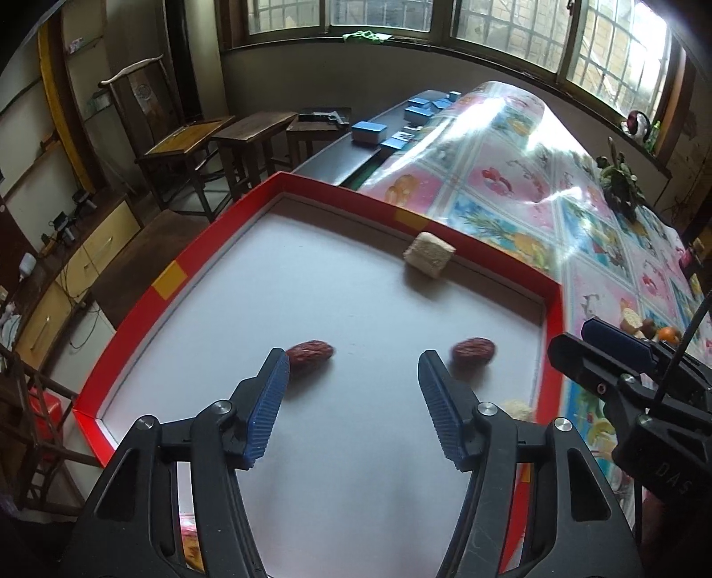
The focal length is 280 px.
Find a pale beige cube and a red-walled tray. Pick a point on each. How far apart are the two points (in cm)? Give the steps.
Pale beige cube: pixel (430, 254), depth ≈ 18.1 cm
Red-walled tray: pixel (134, 320), depth ≈ 13.8 cm
Difference across the image ≈ 20.2 cm
Depth difference = 18.1 - 13.8 = 4.3 cm
Distance = √(difference across the image² + depth difference²) = √(20.2² + 4.3²) = 20.7 cm
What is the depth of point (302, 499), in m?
0.11
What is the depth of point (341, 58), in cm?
101.8
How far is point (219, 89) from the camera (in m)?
1.21
